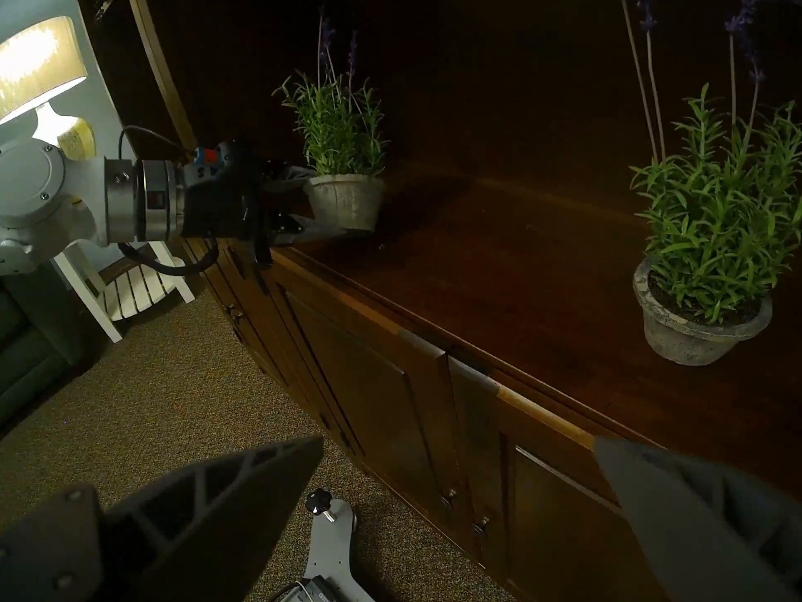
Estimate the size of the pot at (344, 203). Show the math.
Actual span ≈ 8.1 cm
Edge pixels: (310, 205), (381, 203)
Span in pixels = √((381 − 310)² + (205 − 203)²) = 71 px
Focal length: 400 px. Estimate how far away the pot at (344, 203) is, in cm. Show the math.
Distance = focal length × actual span ÷ span in pixels = 400 × 8.1 ÷ 71 = 45.6 cm
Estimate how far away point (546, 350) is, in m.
0.34
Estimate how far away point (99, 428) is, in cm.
130.3
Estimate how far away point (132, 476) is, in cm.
114.9
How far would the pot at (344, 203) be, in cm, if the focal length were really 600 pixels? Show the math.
Distance = focal length × actual span ÷ span in pixels = 600 × 8.1 ÷ 71 = 68.5 cm
